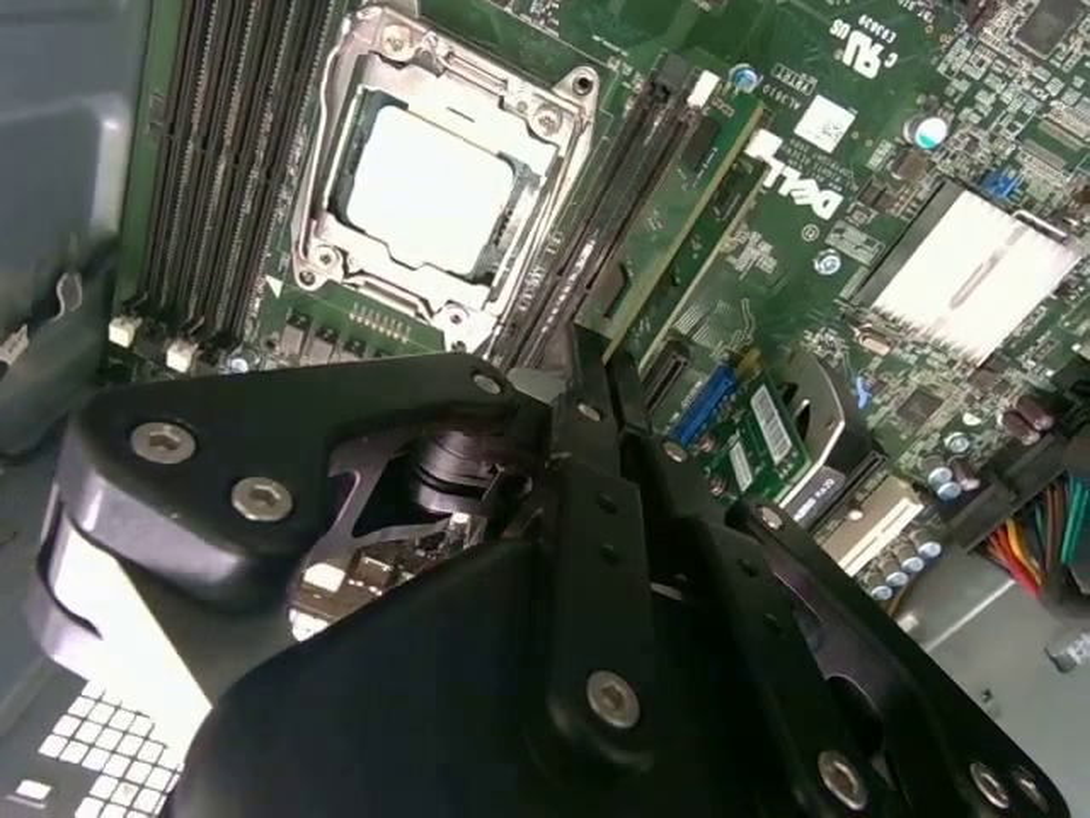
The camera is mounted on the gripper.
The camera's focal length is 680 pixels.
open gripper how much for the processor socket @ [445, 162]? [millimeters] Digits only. 76
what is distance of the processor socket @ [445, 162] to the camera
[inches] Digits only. 7.8
